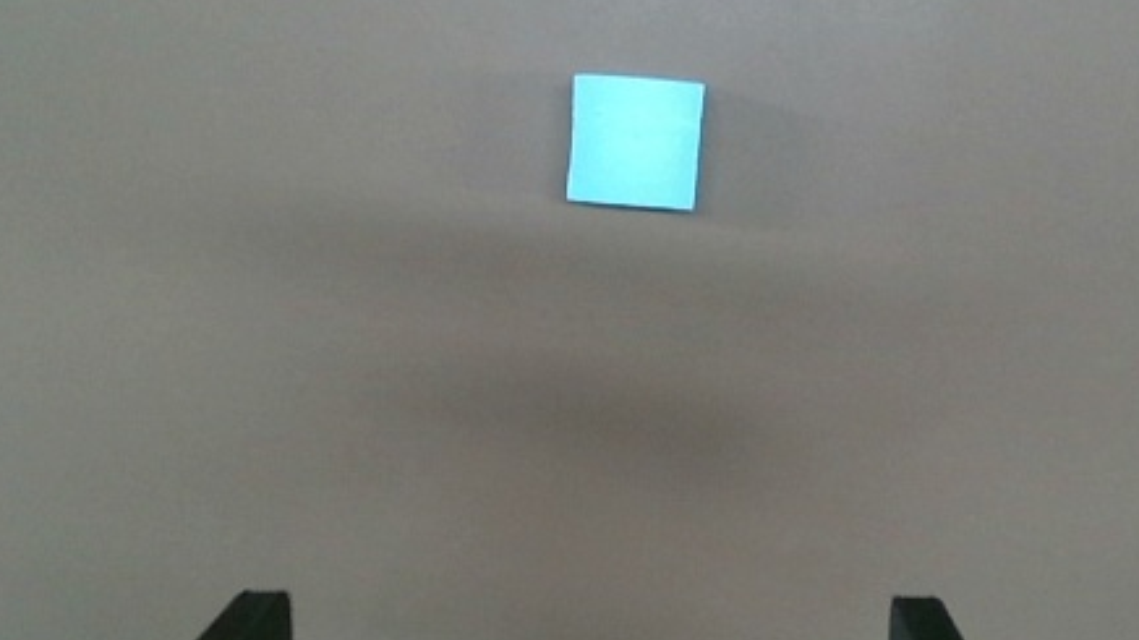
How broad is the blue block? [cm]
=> 6.2 cm
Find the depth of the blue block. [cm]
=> 50.2 cm
